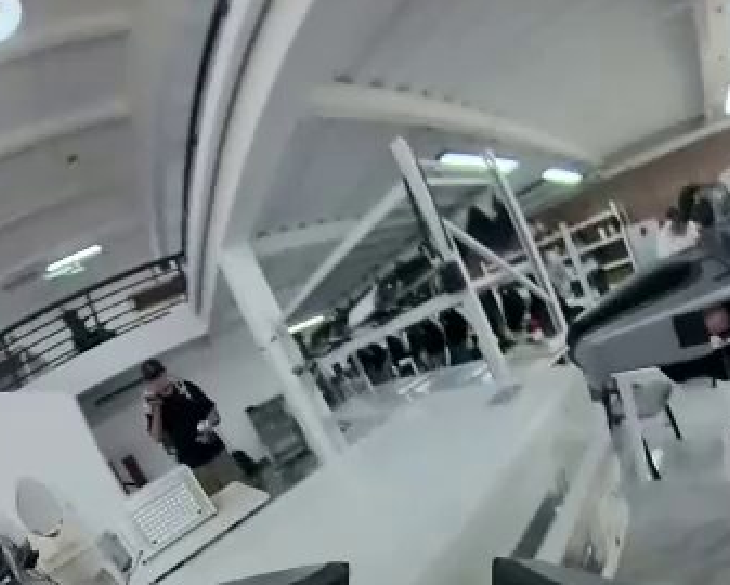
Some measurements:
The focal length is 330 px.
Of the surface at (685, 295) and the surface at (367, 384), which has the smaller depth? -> the surface at (685, 295)
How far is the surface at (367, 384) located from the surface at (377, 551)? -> 2783 millimetres
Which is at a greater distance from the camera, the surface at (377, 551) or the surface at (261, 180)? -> the surface at (261, 180)
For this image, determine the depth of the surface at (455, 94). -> 2426 millimetres
